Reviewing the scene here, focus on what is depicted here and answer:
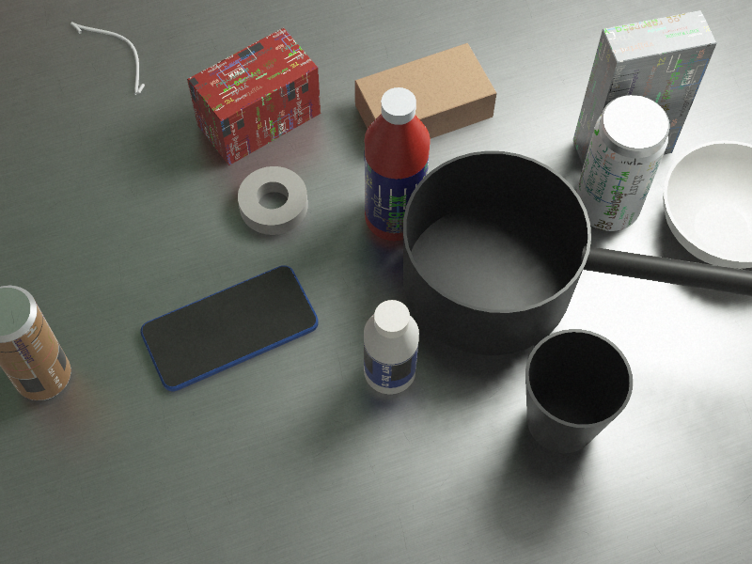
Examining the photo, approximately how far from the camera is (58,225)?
115.8cm

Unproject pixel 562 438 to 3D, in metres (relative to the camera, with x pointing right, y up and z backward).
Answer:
(0.160, -0.134, -0.998)

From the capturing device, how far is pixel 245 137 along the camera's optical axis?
3.845 feet

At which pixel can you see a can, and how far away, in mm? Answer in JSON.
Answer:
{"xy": [30, 347], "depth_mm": 980}

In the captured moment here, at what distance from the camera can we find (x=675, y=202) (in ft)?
3.782

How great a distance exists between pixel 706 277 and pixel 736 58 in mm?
364

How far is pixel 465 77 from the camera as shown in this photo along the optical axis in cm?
119.4

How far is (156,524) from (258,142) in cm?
40.3

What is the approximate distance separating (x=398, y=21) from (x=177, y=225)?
1.130 ft

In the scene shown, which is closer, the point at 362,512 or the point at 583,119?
the point at 362,512

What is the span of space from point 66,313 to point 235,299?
0.534ft

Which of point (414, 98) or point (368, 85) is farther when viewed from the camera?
point (368, 85)

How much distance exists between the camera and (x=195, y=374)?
107.4 centimetres

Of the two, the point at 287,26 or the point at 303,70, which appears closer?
the point at 303,70

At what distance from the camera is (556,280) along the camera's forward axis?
1.128 m

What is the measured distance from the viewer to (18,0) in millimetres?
1295

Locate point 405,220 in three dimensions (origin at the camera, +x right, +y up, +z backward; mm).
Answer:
(27, 56, -1052)

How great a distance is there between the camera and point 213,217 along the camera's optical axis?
1.164 metres
